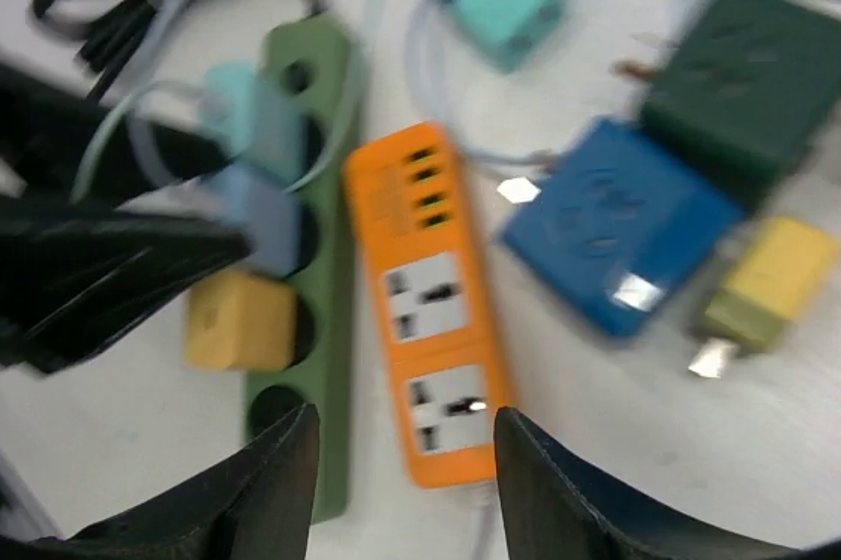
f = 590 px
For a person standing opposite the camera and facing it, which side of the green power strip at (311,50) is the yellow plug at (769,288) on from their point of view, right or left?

left

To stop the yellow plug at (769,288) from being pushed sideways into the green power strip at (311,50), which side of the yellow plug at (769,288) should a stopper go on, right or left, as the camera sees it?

left

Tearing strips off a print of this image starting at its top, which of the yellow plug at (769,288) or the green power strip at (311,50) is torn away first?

the green power strip

